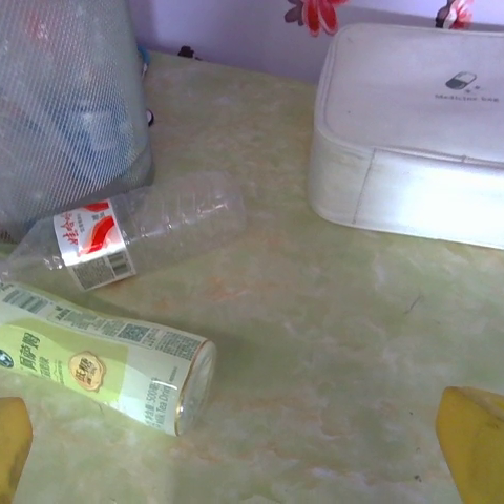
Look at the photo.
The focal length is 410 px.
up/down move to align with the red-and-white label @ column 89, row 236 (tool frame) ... down: 52 millimetres
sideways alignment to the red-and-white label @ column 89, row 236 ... left: 109 millimetres
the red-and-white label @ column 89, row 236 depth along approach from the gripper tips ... 231 millimetres
